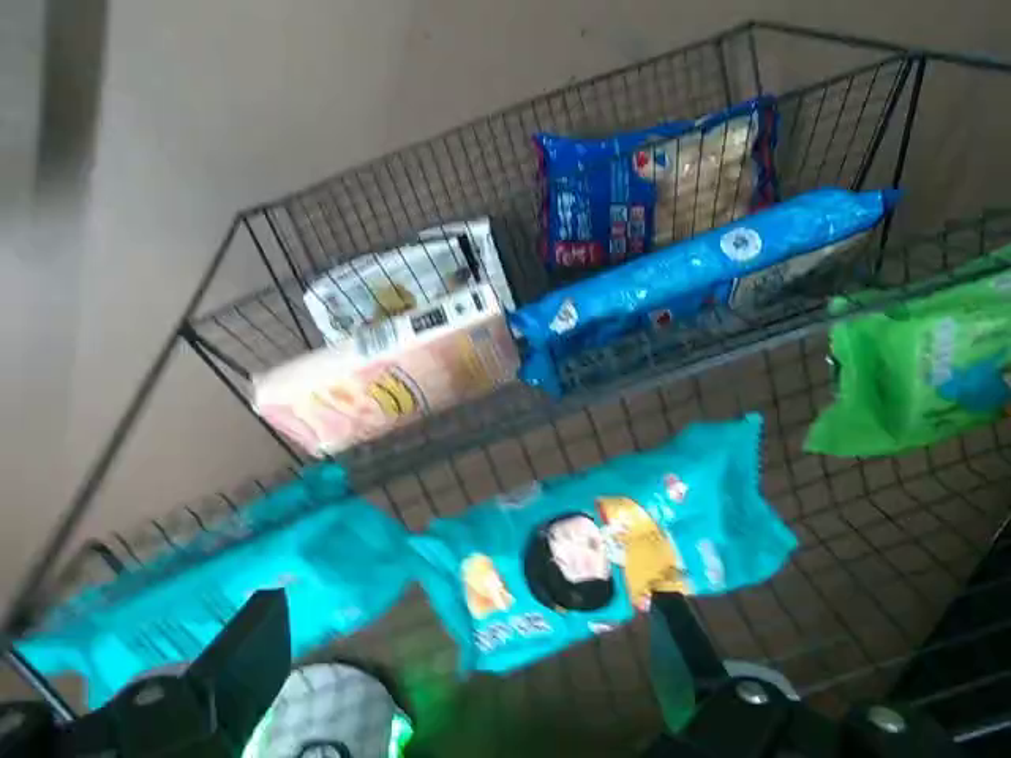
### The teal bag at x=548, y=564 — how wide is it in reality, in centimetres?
The teal bag at x=548, y=564: about 4.7 centimetres.

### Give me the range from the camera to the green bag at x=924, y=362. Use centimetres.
About 17.3 centimetres.

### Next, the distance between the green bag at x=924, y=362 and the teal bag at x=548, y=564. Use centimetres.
Roughly 12.4 centimetres in a straight line.

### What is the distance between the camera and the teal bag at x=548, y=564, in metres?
About 0.191 metres from the camera.

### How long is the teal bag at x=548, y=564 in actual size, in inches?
It's 4.5 inches long.

